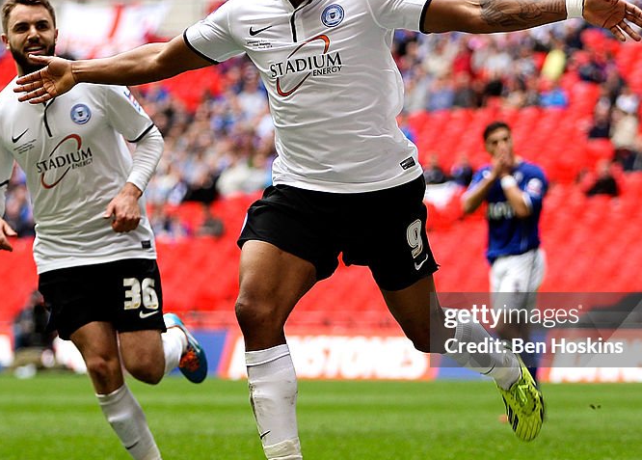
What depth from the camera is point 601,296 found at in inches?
827

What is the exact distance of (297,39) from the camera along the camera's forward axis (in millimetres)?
6202

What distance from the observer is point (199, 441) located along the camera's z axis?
1139 cm

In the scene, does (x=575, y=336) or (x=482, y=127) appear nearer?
(x=575, y=336)

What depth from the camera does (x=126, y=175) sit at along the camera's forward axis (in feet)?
26.4

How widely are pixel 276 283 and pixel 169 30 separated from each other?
2975 cm

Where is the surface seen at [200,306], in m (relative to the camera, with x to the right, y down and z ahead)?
(-2.07, 1.30, 24.99)

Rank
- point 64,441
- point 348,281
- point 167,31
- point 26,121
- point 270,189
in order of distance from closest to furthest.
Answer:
point 270,189, point 26,121, point 64,441, point 348,281, point 167,31

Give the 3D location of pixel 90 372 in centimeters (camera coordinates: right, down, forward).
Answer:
(-123, 76, 782)

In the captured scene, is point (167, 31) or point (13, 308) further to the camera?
point (167, 31)

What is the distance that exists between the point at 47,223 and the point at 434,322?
2373mm

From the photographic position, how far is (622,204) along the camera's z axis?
22770mm

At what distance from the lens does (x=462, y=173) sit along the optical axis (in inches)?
929

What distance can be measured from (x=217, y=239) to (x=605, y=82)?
24.3 ft

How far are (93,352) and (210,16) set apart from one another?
7.37 feet

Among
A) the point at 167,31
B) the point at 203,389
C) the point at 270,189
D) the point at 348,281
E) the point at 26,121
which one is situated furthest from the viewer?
the point at 167,31

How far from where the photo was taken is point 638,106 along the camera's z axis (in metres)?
24.7

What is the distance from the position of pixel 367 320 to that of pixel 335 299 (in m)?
2.09

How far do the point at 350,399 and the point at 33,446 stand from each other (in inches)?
231

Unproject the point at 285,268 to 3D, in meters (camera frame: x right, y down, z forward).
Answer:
(-0.15, 0.16, 6.23)

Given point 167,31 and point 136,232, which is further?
point 167,31

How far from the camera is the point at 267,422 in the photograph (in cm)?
618

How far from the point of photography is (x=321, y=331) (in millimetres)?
21380
